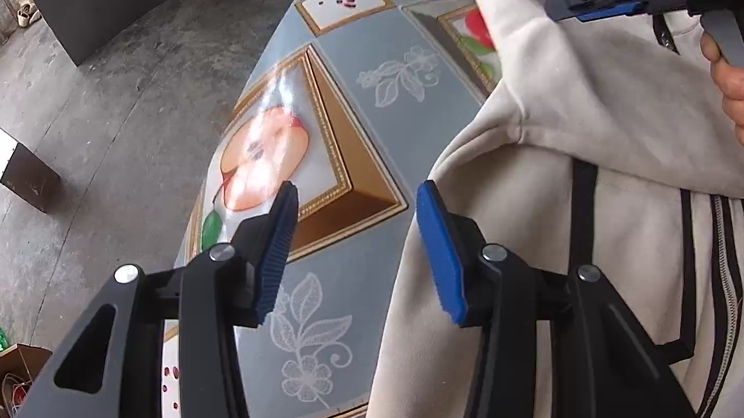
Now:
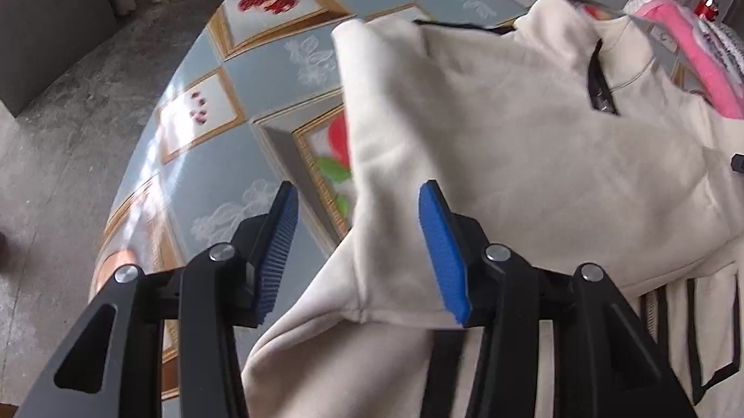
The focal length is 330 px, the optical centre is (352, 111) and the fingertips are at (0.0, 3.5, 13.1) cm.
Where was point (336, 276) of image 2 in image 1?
[498, 101]
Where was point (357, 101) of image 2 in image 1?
out of view
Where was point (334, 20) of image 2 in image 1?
out of view
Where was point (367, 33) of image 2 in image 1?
out of view
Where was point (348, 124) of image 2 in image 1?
[484, 14]
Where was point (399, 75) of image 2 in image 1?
out of view
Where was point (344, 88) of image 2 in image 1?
out of view
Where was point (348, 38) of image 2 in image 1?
out of view
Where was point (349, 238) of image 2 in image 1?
[502, 82]
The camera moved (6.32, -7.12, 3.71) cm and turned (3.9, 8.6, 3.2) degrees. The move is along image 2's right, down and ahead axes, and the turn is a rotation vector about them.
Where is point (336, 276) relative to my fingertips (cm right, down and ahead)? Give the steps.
In image 1: (498, 101)
Lens distortion: too large to triangulate
Depth by eye: about 13.8 cm
Right of the camera: about -0.7 cm
Down from the camera: about 7.6 cm
From the fingertips = (right, down, depth) - fingertips = (-0.7, 7.6, 13.8) - (0.0, 3.5, 13.1) = (-0.7, 4.1, 0.7) cm
Between the fingers? no
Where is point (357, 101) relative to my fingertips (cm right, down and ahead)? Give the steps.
In image 1: out of view, so can't triangulate
Depth by eye: about 20.8 cm
Right of the camera = (x - centre x) * depth / focal length = (357 - 352) * 20.8 / 330 = 0.3 cm
Down from the camera = (y - centre y) * depth / focal length = (101 - 111) * 20.8 / 330 = -0.6 cm
From the fingertips = (right, down, depth) - fingertips = (0.3, -0.6, 20.8) - (0.0, 3.5, 13.1) = (0.3, -4.1, 7.7) cm
Between the fingers? no
